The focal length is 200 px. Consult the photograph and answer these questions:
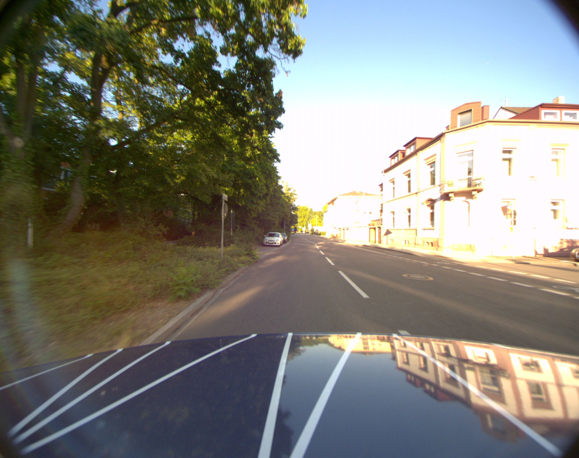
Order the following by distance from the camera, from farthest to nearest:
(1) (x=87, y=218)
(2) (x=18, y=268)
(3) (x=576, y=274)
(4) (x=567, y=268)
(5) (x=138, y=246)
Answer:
1. (1) (x=87, y=218)
2. (4) (x=567, y=268)
3. (3) (x=576, y=274)
4. (5) (x=138, y=246)
5. (2) (x=18, y=268)

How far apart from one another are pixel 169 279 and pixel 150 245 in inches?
143

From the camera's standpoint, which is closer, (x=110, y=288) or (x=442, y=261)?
(x=110, y=288)

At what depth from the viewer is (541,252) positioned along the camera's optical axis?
47.1ft

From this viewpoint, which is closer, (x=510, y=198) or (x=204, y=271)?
(x=204, y=271)

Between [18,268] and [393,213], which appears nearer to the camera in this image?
[18,268]

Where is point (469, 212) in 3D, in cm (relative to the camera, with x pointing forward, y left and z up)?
(1515, -1332, 140)

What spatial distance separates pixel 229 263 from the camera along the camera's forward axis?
7.91 meters

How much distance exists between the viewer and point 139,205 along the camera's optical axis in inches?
307

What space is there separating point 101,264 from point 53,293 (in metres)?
2.59

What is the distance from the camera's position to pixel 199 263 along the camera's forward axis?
24.5 feet

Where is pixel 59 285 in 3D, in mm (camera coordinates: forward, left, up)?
(3410, 3875, -903)

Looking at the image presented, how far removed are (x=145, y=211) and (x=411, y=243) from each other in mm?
21757

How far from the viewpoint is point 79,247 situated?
6.06 meters

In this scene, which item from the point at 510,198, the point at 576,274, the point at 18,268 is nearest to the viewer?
the point at 18,268

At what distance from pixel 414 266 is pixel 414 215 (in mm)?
12254

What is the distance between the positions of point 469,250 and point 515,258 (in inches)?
103

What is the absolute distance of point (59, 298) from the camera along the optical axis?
323 cm

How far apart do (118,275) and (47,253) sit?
2588mm

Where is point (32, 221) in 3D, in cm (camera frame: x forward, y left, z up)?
(559, 708, 28)

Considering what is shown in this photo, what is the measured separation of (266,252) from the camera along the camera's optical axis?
1581 centimetres

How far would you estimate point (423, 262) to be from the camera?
11592 millimetres

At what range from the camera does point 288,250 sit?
1890 cm
